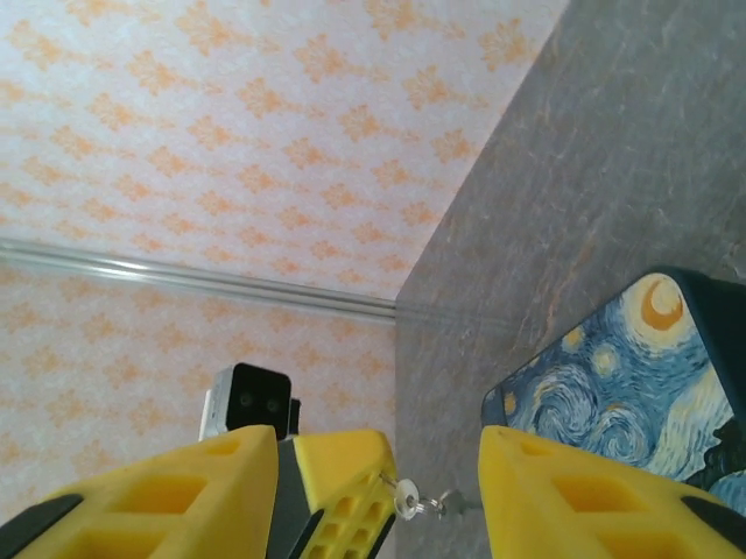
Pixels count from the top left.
Still short of the spot at [409, 499] after the jaws advance 8 centimetres straight ahead? Reply YES or NO.
=> NO
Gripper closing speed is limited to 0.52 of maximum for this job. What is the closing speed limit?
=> The closing speed limit is 0.52 of maximum.
In the picture from the camera on the wrist, what's the up/down difference between the spot at [409, 499] and the gripper's direction line? A rough figure will do. Answer in a sentence.
=> That's 9 centimetres down, gripper frame.
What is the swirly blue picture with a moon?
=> A Starry Night style painting
Which side would I find the spot at [409, 499] on relative to my fingers, left or right? Tell me briefly.
=> The spot at [409, 499]? right.
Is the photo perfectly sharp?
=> No, it looks a little soft and grainy.
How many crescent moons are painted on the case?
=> There is one crescent moon.
